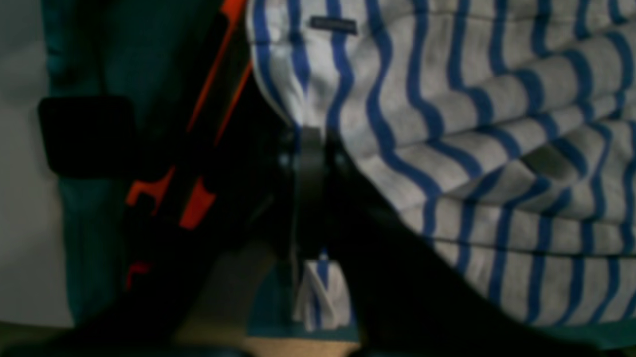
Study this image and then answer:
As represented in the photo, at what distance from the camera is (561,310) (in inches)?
6.73

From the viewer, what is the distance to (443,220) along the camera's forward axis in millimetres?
167

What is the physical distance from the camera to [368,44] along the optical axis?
0.155m

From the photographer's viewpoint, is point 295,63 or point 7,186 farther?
point 7,186

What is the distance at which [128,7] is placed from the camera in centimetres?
16.1

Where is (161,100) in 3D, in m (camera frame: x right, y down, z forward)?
(-0.086, -0.043, 0.168)

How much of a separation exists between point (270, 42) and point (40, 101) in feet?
0.445

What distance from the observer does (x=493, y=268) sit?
0.553 feet

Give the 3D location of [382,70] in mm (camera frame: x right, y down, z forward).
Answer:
(32, -54, 156)

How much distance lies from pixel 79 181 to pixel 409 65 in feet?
0.648

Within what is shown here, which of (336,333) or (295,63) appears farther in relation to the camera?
(336,333)

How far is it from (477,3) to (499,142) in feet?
0.226

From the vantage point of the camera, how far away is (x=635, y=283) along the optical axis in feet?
0.562

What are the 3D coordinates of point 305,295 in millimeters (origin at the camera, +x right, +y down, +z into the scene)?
(-7, 62, 166)

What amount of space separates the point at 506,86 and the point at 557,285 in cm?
11.0

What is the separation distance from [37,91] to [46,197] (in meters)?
0.063

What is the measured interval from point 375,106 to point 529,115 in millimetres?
78

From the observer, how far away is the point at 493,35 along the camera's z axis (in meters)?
0.154

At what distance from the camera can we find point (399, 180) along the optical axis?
0.522 ft

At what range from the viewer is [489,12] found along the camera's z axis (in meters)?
0.153
